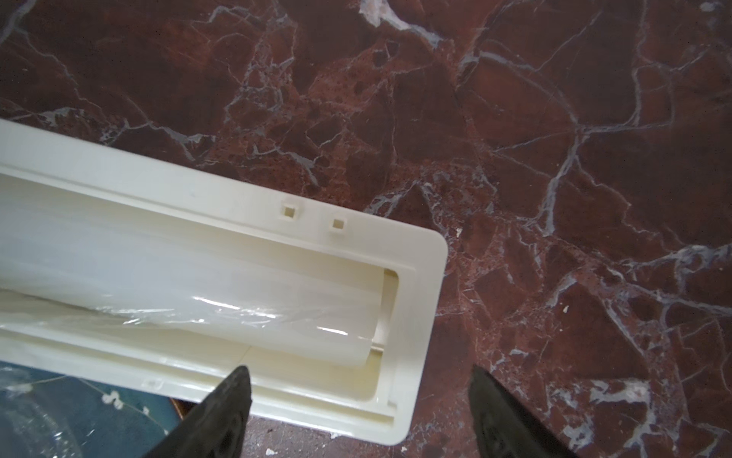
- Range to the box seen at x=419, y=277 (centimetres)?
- approx. 11.5 centimeters
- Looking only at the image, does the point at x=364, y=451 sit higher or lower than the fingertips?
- lower
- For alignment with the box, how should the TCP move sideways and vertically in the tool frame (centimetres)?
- 2.7 centimeters right / 1.9 centimeters up
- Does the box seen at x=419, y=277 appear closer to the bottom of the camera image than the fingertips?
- no
